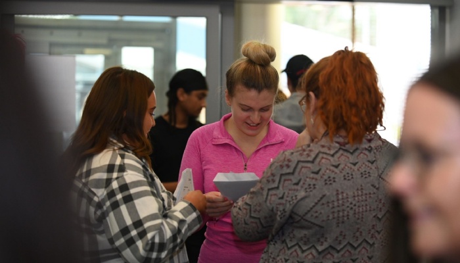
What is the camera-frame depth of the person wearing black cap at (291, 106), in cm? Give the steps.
Edges: (298, 54), (289, 128)
Real span across the line of sight ≈ 27.8 cm
Span in the image = sqrt((298 - 289)^2 + (128 - 54)^2) = 75 px
Focal length ≈ 1260 px
Distance = focal length * real span / span in the image = 1260 * 27.8 / 75 = 467.0 cm
